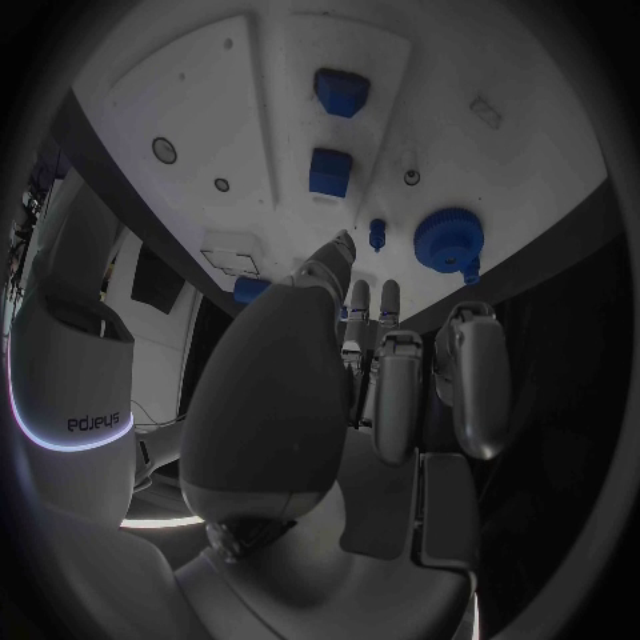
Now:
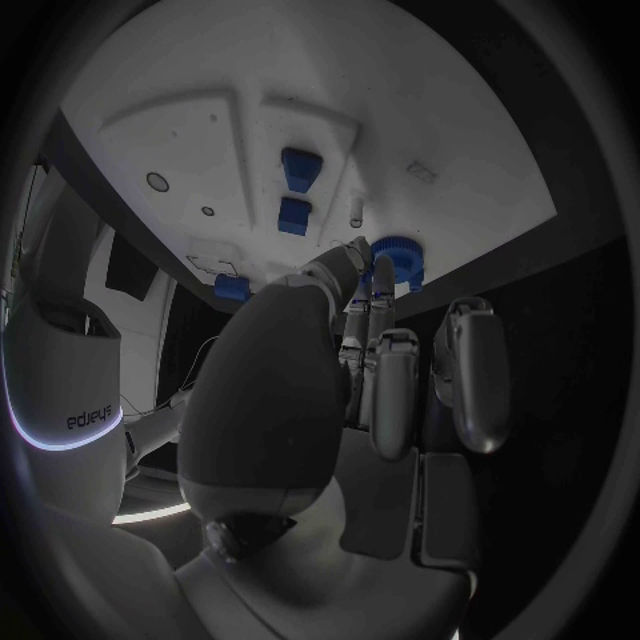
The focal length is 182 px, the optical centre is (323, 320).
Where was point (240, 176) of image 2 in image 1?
[260, 124]
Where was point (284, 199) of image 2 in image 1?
[317, 151]
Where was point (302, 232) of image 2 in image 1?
[341, 190]
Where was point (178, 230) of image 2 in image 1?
[191, 220]
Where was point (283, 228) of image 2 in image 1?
[316, 185]
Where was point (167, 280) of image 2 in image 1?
[193, 293]
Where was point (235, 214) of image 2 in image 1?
[254, 184]
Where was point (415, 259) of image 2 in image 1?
[475, 237]
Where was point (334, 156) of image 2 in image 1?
[383, 79]
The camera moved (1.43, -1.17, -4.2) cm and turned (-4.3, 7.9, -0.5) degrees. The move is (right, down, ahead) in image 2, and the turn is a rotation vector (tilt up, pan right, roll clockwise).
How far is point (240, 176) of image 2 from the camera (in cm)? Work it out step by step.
In image 1: (260, 124)
Lens distortion: too large to triangulate
Depth ~ 10.4 cm
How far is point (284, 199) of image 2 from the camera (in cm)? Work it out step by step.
In image 1: (317, 151)
Lens distortion: too large to triangulate
Depth ~ 11.9 cm
